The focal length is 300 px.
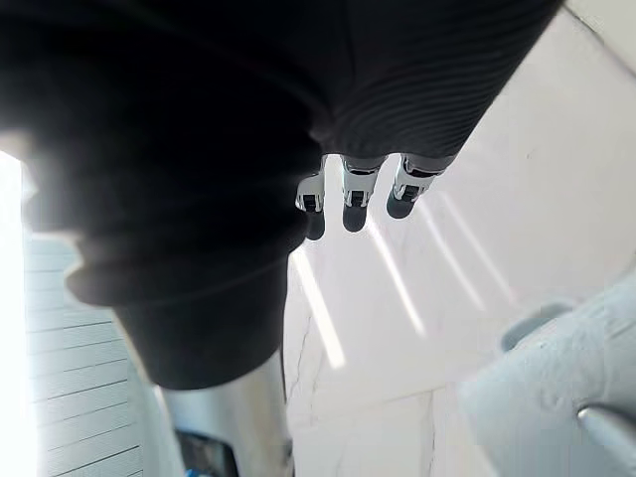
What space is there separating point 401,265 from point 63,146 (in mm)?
632

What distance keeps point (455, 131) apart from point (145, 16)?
72 millimetres

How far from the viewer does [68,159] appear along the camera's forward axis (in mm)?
47

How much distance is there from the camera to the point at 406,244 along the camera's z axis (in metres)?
0.636

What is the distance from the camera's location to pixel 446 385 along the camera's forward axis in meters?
0.540

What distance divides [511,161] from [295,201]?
64.8cm

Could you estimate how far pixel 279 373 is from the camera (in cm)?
7.1

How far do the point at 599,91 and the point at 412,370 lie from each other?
0.593 m

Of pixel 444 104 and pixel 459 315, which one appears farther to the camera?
pixel 459 315

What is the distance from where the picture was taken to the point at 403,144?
86 millimetres

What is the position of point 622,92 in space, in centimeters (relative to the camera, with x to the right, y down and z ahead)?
(52.4, -26.5, 48.8)

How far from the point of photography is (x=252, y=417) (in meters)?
0.064

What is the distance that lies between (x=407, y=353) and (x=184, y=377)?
0.603 meters

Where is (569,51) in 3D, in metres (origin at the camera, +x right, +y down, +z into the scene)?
(0.479, -0.368, 0.542)

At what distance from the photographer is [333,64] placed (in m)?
0.061

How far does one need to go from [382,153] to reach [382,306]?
22.89 inches

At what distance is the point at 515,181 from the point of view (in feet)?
1.813

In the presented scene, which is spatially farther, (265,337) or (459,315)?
(459,315)

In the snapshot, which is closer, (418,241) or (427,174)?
(427,174)

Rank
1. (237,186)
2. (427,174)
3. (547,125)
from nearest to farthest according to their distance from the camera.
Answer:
(237,186) < (427,174) < (547,125)

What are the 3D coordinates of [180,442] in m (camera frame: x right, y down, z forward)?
(-0.026, 0.038, 0.060)

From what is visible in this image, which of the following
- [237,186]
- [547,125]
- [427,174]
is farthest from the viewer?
[547,125]

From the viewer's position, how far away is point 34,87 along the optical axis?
0.044 meters
